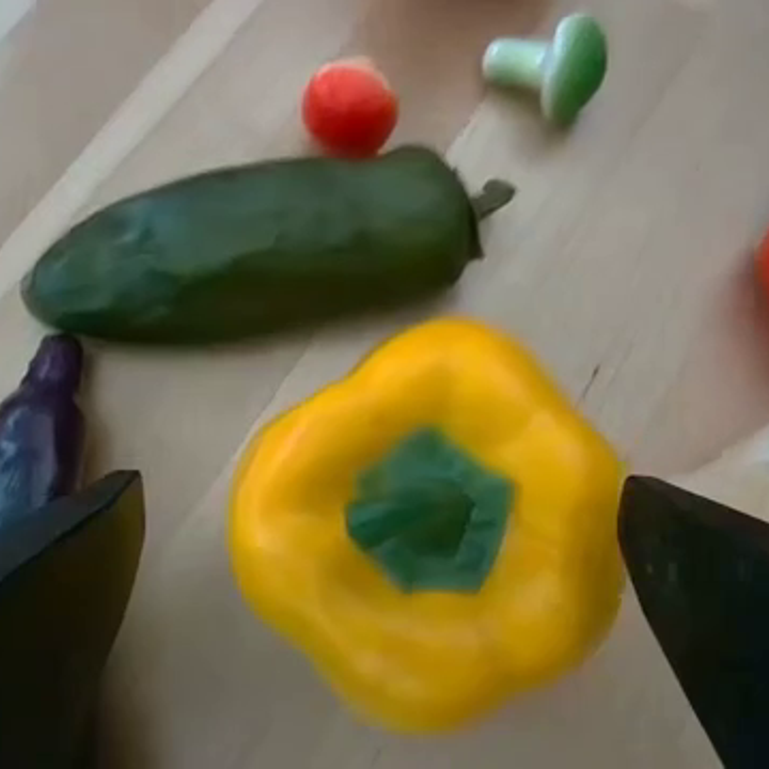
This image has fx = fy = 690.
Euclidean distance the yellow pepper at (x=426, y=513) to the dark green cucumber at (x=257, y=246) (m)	0.088
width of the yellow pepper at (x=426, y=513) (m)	0.063
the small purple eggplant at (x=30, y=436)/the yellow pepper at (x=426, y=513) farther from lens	small purple eggplant
